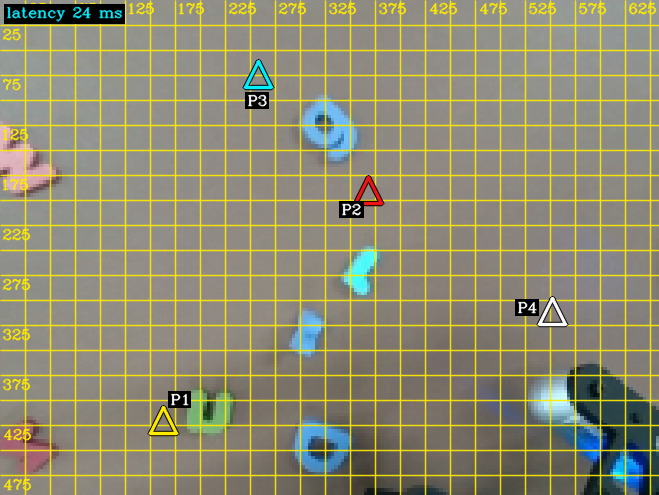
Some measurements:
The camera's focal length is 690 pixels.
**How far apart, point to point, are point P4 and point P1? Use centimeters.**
25.2

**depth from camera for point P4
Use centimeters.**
44.6

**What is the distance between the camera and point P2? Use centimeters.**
41.0

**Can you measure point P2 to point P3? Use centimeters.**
9.0

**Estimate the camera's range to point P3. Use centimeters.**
39.1

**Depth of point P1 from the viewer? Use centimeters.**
38.3

